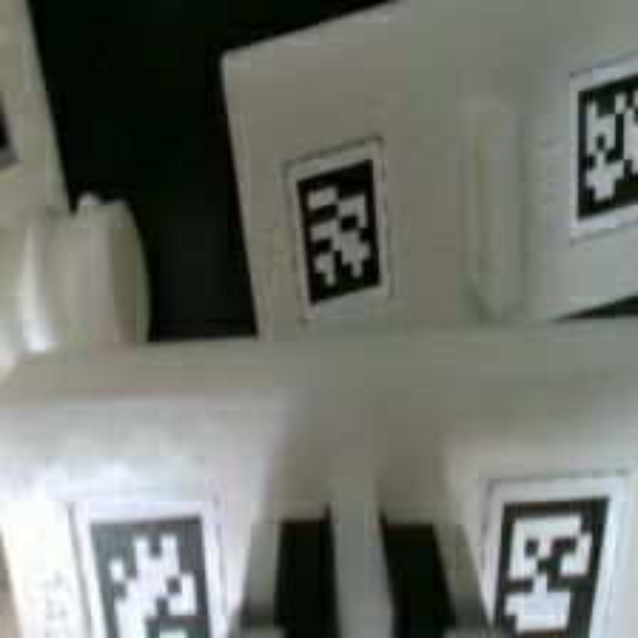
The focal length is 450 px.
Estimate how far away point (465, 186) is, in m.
0.119
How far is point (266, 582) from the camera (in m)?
0.068
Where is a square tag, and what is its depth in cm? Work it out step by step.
Location: (337, 200)
Edge pixels: (295, 235), (389, 226)
Size in pixels = sqrt((389 - 295)^2 + (235 - 226)^2) = 94 px
Physical size: about 2.5 cm
Distance from the camera = focal length * physical size / size in pixels = 450 * 2.5 / 94 = 12.0 cm
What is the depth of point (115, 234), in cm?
9.6
